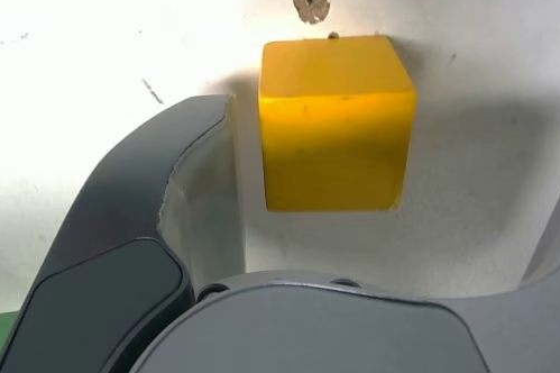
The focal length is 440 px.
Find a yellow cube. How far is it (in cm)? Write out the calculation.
Position in the image: (338, 97)
Edge pixels: (260, 123), (412, 123)
Span in pixels = 412 - 260 = 152 px
Real span ≈ 3.9 cm
Depth = focal length · real span / span in pixels = 440 · 3.9 / 152 = 11.3 cm
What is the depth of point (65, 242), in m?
0.077
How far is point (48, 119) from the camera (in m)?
0.173
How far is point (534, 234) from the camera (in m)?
0.183
